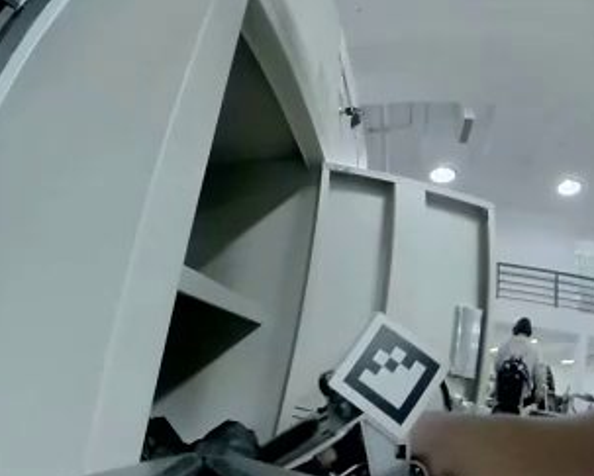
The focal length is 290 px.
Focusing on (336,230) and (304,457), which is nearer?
(304,457)

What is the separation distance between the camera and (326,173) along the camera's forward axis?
1.375ft

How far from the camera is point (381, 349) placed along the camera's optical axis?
0.20 meters

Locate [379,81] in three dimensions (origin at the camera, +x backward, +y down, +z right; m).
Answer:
(-1.802, -0.927, 0.515)

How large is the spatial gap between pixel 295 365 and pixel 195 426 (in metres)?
0.17

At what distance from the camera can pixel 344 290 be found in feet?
1.25

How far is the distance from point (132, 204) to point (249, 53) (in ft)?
0.75

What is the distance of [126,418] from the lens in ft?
0.28

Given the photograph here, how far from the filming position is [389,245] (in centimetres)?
40.0

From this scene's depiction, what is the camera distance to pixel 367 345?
20.4cm

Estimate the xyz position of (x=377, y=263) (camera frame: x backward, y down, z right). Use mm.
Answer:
(-393, 30, 103)

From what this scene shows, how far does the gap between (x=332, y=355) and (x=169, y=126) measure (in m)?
0.32

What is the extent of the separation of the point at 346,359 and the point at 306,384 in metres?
0.17

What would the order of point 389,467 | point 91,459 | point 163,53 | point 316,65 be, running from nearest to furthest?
point 91,459
point 163,53
point 389,467
point 316,65

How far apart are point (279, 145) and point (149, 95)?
304 millimetres

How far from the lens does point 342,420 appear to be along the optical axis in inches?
7.79

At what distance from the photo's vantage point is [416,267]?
0.40 m

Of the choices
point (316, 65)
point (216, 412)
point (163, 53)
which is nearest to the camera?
point (163, 53)

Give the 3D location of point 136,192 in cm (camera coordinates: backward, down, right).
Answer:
(-10.7, -2.0, -6.1)

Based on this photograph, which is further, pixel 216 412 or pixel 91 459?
pixel 216 412

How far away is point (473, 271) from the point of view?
412 mm

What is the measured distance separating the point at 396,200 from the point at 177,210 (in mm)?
349

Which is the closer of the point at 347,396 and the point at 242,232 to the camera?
the point at 347,396
